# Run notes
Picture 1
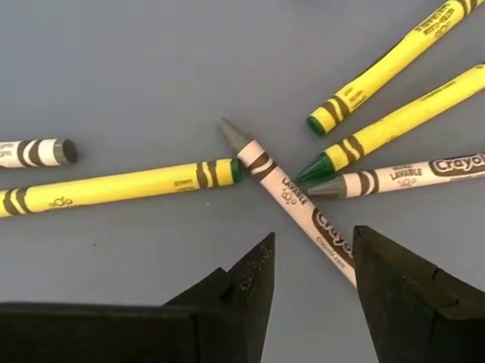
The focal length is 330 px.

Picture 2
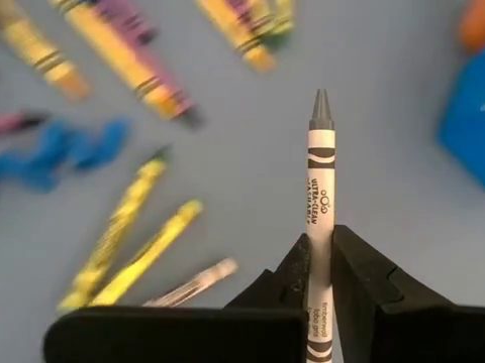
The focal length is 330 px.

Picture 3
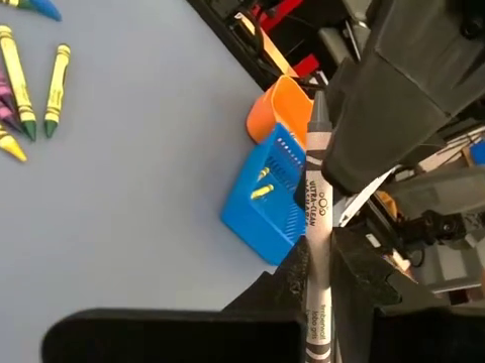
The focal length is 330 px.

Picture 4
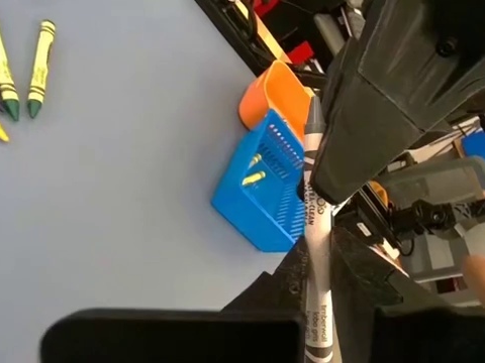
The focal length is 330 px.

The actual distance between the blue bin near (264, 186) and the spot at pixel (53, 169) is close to 24.3 centimetres.
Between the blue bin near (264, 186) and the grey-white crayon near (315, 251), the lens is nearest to the grey-white crayon.
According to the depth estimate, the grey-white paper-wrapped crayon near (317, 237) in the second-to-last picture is 9.3 centimetres from the camera.
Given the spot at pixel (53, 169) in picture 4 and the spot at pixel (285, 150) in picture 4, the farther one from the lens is the spot at pixel (285, 150) in picture 4.
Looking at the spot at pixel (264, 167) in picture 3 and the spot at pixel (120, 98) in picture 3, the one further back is the spot at pixel (264, 167) in picture 3.
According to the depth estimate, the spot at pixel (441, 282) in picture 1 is 6.3 centimetres from the camera.
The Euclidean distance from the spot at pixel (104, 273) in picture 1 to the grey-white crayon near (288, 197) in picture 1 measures 6.8 centimetres.
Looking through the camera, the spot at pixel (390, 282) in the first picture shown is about 7.1 centimetres away.
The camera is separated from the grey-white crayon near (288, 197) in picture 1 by 11.0 centimetres.
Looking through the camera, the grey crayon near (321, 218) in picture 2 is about 9.7 centimetres away.
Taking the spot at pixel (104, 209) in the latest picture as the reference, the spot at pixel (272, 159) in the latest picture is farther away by 18.8 centimetres.
